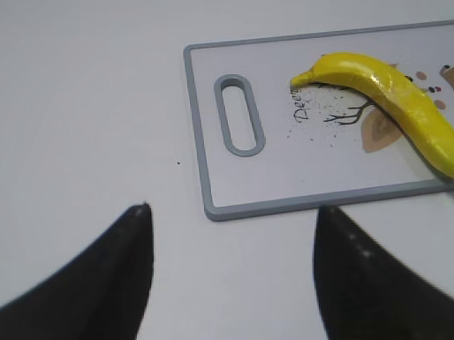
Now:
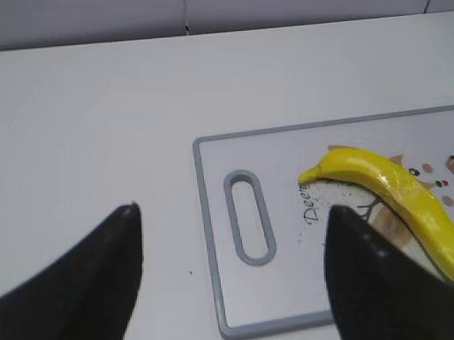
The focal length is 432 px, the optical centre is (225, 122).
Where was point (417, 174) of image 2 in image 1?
[410, 80]
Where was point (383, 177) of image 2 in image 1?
[376, 78]
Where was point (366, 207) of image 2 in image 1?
[357, 109]
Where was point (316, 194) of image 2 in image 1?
[307, 97]
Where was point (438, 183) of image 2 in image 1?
[431, 89]
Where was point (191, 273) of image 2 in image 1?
[178, 163]
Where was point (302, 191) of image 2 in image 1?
[293, 94]
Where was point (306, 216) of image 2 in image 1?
[296, 116]
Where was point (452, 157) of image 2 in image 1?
[447, 67]
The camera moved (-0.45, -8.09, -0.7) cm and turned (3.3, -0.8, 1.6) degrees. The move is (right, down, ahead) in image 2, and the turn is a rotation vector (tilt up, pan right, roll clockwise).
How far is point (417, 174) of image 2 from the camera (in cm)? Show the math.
Same point in image 1: (410, 80)
Lens distortion: small
Without the rotation = (410, 80) rotated by (-3.3, 0.8, -1.6) degrees = (415, 100)
Parallax in y = 100 - 174 = -74 px
Pixels from centre = 100 - 122 = -22 px
Depth = (focal length * move down - pixels from centre * move ahead) / parallax = (432 * (-8.09) - (-22) * (-0.7)) / (-74) = (-3494.88 - 15.4) / (-74) = -3510.28 / (-74) = 47.4 cm
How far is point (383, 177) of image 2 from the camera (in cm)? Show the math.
Same point in image 1: (376, 78)
Lens distortion: small
Without the rotation = (376, 78) rotated by (-3.3, 0.8, -1.6) degrees = (381, 99)
Parallax in y = 99 - 177 = -78 px
Pixels from centre = 99 - 122 = -23 px
Depth = (focal length * move down - pixels from centre * move ahead) / parallax = (432 * (-8.09) - (-23) * (-0.7)) / (-78) = (-3494.88 - 16.1) / (-78) = -3510.98 / (-78) = 45.0 cm
